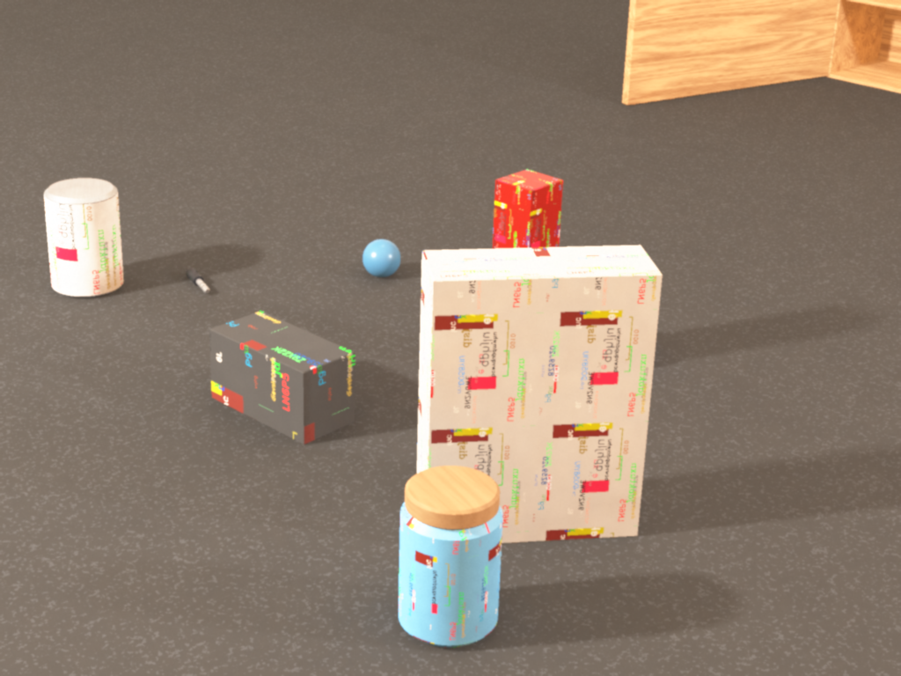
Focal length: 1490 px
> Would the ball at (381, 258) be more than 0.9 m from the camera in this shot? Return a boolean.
true
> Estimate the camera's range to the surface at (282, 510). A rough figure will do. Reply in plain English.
Depth: 1.2 m.
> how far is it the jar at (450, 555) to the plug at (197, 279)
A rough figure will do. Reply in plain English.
About 0.7 m, straight-line.
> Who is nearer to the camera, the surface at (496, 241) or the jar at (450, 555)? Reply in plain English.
The jar at (450, 555) is the nearer one.
